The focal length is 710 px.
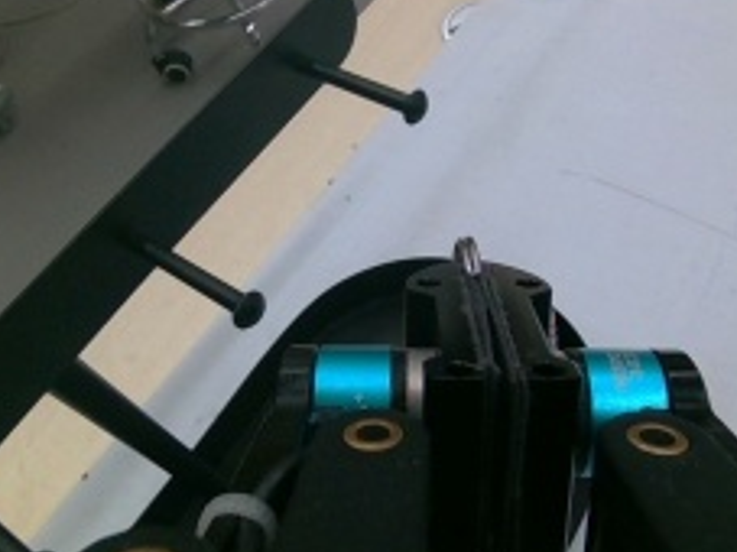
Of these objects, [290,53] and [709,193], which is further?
[709,193]

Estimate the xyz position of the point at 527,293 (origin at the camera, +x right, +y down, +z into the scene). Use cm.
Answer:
(2.4, 0.3, 10.5)

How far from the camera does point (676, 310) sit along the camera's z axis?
336 mm

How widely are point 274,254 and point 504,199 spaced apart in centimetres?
12.9

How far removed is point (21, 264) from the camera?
125.4 centimetres

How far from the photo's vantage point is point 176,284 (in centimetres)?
39.6

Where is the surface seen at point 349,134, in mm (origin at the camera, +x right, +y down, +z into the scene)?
(-11, -84, 425)

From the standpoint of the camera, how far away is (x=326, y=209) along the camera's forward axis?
397 mm

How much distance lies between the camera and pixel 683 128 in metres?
0.388

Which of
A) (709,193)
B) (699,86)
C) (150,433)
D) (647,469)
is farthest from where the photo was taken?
(699,86)

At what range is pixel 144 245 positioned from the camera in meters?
0.171

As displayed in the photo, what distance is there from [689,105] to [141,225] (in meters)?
0.336

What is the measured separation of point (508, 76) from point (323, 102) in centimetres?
11.5

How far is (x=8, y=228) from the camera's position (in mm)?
1296

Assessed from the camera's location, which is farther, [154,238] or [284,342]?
[284,342]

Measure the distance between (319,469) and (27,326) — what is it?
0.118m

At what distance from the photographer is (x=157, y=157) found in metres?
0.171

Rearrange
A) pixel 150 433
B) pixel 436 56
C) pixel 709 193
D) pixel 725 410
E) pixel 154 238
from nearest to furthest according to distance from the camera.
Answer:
pixel 154 238 → pixel 150 433 → pixel 725 410 → pixel 709 193 → pixel 436 56

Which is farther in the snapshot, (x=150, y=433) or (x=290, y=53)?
(x=150, y=433)

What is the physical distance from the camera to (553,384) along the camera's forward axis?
0.262ft

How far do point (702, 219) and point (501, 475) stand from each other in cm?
32.1

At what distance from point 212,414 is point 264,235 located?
103 millimetres

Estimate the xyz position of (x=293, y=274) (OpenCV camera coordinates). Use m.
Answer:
(-0.039, -0.001, 0.378)
